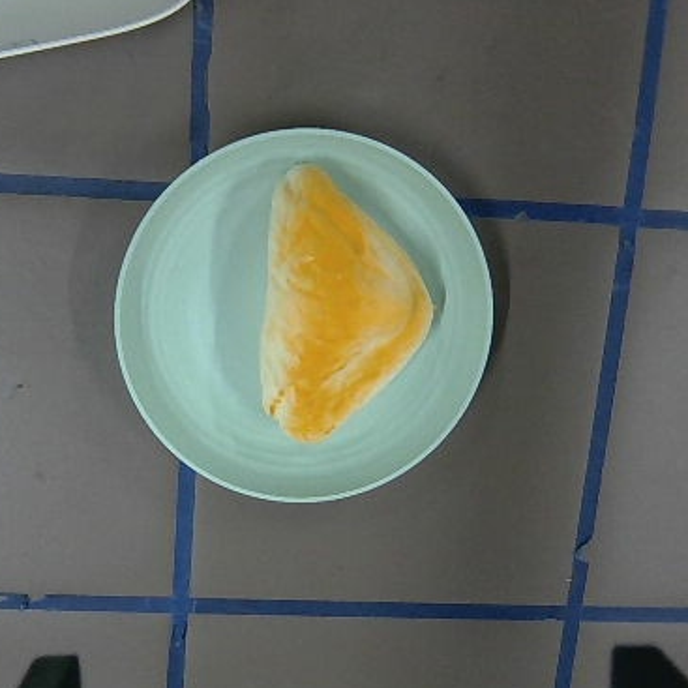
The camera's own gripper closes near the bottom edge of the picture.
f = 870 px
sideways offset of the pale green plate at pixel (177, 317) from fingertips (meters; use signs: + is right): -0.066
range to the pale green plate at pixel (177, 317) (meters): 0.466
